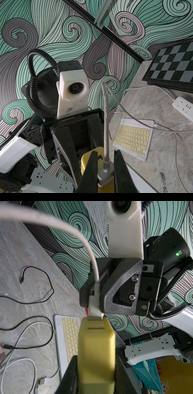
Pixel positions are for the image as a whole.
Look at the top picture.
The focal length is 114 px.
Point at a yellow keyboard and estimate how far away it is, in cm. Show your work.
Position in the image: (132, 138)
Endpoints: (127, 153), (140, 127)
Size in the image = √((140 - 127)² + (153 - 127)²) = 29 px
Actual size ≈ 12.4 cm
Distance from the camera = focal length × actual size / size in the image = 114 × 12.4 / 29 = 48.7 cm
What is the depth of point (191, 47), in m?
0.426
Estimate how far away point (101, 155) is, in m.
0.096
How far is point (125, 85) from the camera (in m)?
0.848
